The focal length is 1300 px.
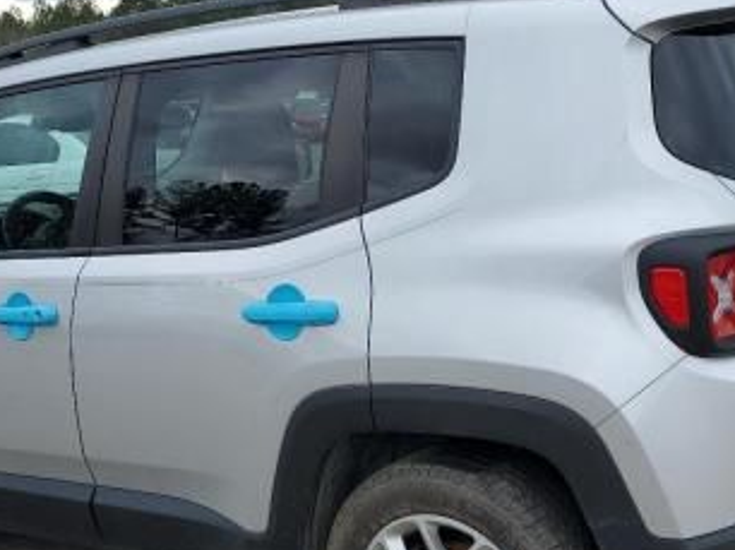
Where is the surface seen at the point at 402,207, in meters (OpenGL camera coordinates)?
(0.08, 0.15, -3.04)

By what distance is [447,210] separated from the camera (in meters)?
2.97

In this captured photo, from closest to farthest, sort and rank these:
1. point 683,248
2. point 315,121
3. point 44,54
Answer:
point 683,248
point 315,121
point 44,54

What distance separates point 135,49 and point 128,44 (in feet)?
0.21

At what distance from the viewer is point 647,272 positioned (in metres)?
2.69

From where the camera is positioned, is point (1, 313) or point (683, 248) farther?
point (1, 313)

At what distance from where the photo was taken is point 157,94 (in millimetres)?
3594

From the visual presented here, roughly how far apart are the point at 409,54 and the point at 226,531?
4.31 ft

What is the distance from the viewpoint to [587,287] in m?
2.74

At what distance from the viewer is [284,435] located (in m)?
3.18

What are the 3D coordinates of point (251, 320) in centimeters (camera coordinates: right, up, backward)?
(-29, -11, -319)

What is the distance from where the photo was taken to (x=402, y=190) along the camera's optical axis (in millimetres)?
3065

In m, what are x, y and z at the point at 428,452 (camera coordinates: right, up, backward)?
(0.15, -0.42, -3.06)

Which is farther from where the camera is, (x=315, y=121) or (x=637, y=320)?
(x=315, y=121)

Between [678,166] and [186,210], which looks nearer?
[678,166]

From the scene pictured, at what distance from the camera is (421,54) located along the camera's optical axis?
315cm

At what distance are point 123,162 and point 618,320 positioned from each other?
1.55 meters

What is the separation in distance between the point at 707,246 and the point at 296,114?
1.13m

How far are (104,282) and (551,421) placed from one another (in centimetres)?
137

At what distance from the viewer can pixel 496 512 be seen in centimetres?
287

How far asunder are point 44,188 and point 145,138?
408 mm

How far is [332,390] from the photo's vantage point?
10.1 feet

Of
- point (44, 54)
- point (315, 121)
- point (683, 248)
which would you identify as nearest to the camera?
point (683, 248)
